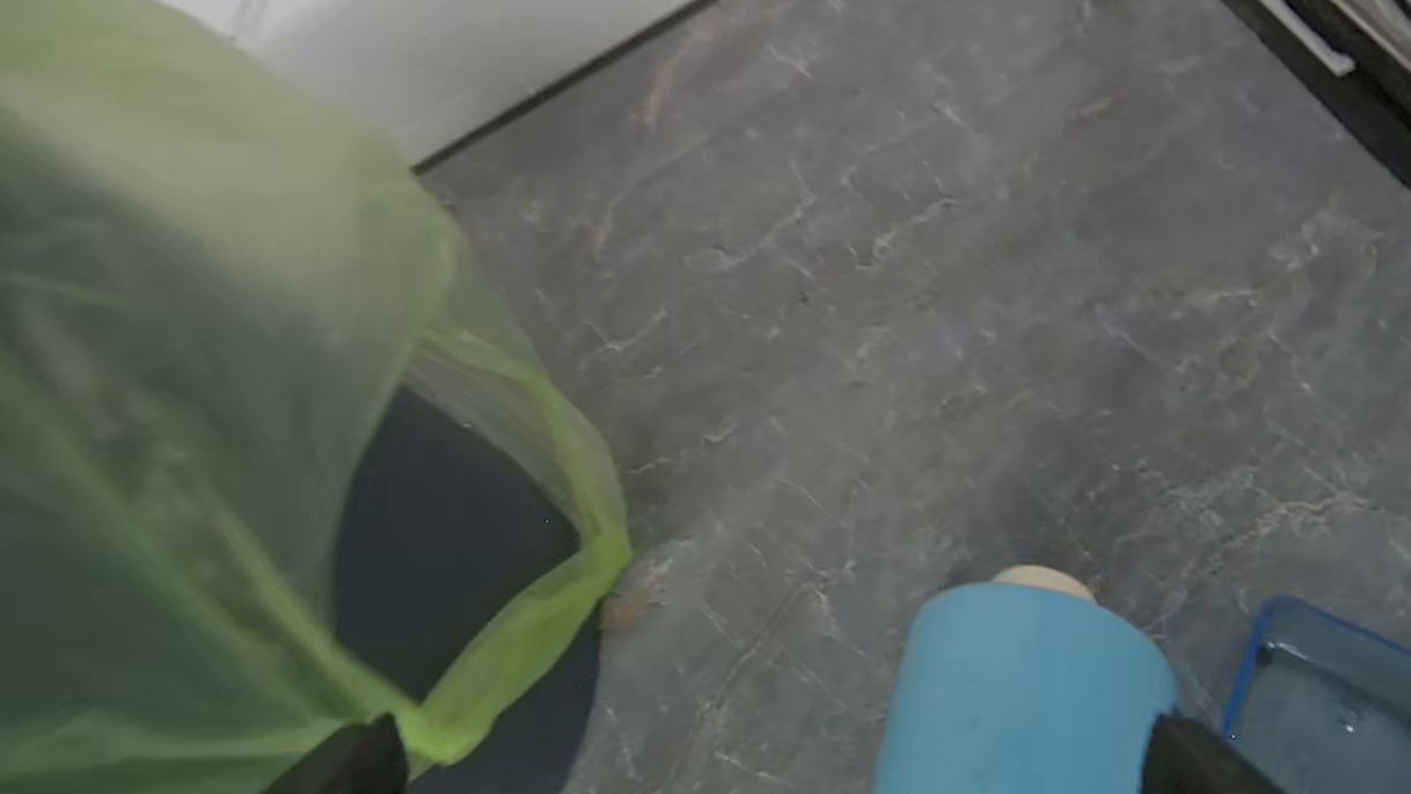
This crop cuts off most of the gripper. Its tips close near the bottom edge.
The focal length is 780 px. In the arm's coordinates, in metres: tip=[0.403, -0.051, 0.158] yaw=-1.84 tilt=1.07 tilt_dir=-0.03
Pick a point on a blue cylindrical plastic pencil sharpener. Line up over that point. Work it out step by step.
Blue cylindrical plastic pencil sharpener: at (1018, 755)
Where the gripper would land: (906, 782)
Gap right in the picture ≈ 0.020 m
Gap up in the picture ≈ 0.004 m
Picture right, in the arm's axes = (cos(yaw), sin(yaw)) = (cos(-1.84), sin(-1.84)) = (-0.266, -0.964)
Picture up, in the arm's axes = (-sin(yaw), cos(yaw)) = (0.964, -0.266)
Move = gap right × picture right + gap up × picture up = 0.020 × (-0.266, -0.964) + 0.004 × (0.964, -0.266) = (-0.001, -0.020) m
Target = tip + move = (0.403, -0.051) + (-0.001, -0.020) = (0.402, -0.071) m
Distance to move = √((-0.001)² + (-0.020)²) = 0.02002 m
Lined up before moving (within 0.02 m)? 0.02002 ≥ 0.02, so no
